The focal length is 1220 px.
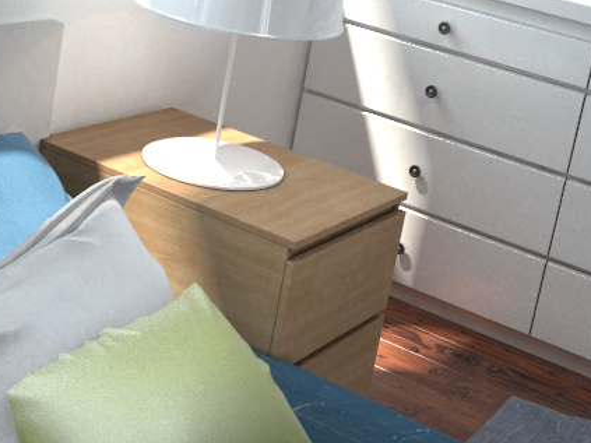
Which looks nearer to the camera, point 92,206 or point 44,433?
point 44,433

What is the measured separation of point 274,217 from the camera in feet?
7.19

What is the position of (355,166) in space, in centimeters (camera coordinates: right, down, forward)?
(16, -14, 320)

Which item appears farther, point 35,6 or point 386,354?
point 386,354

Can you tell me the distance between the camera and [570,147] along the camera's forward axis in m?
2.87

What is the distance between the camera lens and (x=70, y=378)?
1.57m

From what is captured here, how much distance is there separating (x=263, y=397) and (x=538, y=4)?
146 centimetres

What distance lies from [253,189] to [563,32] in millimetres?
969

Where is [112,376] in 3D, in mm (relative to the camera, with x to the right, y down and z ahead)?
(-232, 193, 1595)

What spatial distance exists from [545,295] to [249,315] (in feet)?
3.48

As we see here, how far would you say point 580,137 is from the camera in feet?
9.37

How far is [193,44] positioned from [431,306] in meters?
0.96

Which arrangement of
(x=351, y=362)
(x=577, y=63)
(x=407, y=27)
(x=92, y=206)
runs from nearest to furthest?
(x=92, y=206) → (x=351, y=362) → (x=577, y=63) → (x=407, y=27)

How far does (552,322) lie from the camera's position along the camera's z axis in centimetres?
300

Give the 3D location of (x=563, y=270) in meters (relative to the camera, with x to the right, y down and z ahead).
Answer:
(0.64, 0.11, 2.95)

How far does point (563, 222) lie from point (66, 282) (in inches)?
60.3

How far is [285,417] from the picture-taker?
69.9 inches

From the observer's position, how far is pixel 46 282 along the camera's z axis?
173cm

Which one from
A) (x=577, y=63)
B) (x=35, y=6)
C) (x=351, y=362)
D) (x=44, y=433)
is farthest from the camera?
(x=577, y=63)

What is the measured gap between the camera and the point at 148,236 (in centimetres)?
227

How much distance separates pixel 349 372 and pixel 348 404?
0.42 m

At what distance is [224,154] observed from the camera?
2.43 m

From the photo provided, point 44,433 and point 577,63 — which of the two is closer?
point 44,433
